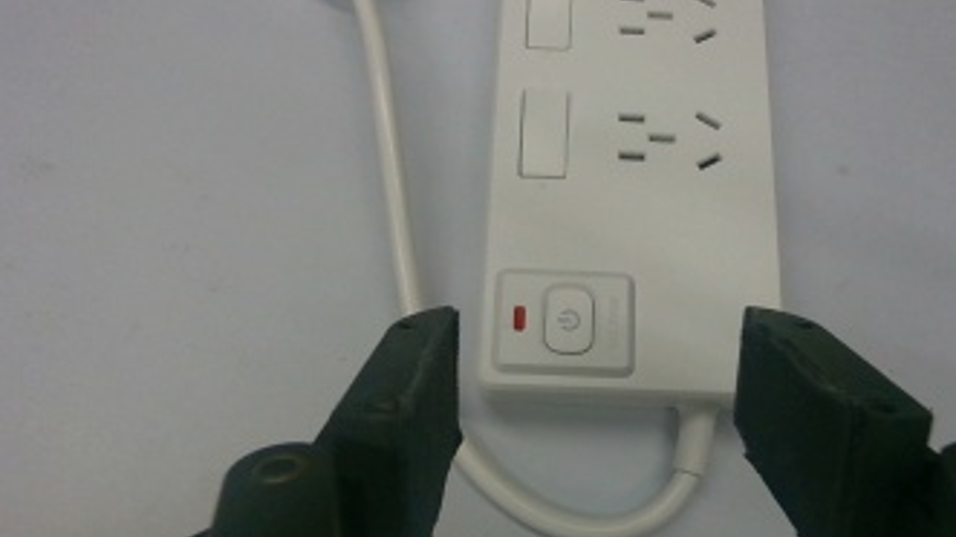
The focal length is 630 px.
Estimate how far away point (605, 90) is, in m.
0.19
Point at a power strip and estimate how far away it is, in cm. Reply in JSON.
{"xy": [631, 261], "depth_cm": 17.6}
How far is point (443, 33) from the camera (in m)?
0.22
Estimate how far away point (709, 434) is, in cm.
17.9
